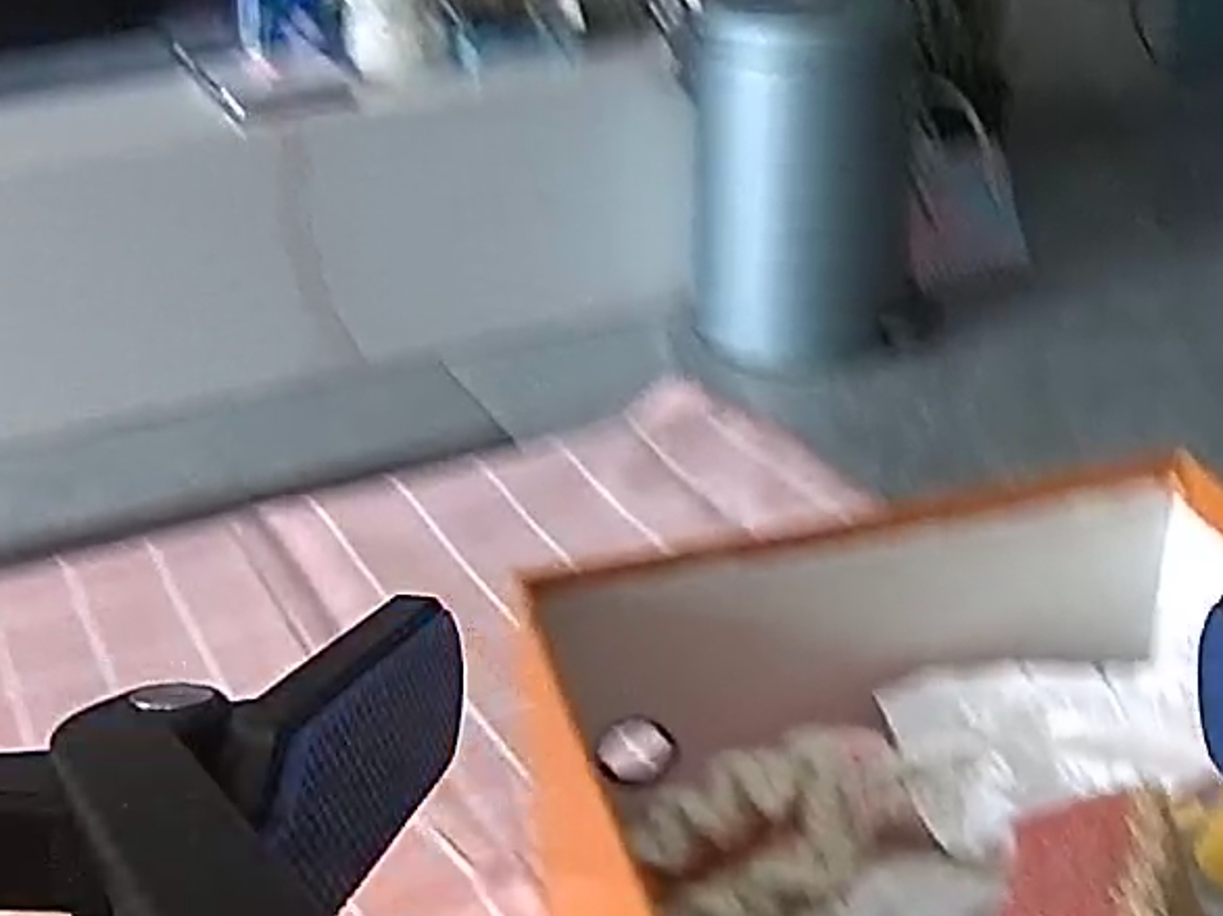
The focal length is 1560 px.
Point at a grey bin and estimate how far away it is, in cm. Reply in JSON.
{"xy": [802, 69], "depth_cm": 164.0}
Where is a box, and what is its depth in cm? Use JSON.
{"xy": [733, 643], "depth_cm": 43.2}
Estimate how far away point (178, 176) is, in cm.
150.7
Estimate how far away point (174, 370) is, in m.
1.560
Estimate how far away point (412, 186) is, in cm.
166.1
